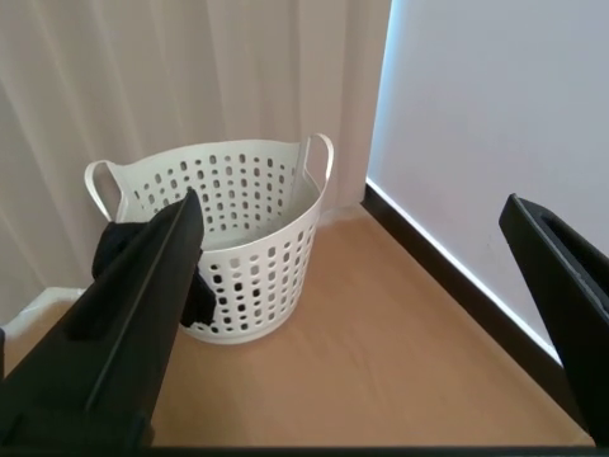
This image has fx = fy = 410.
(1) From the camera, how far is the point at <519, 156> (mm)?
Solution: about 746 mm
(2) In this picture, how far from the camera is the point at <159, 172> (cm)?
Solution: about 92.7 cm
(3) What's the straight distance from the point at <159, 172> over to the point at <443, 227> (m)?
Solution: about 0.678 m
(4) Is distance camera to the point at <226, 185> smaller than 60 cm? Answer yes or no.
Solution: no
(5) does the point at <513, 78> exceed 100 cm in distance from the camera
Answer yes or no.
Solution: no
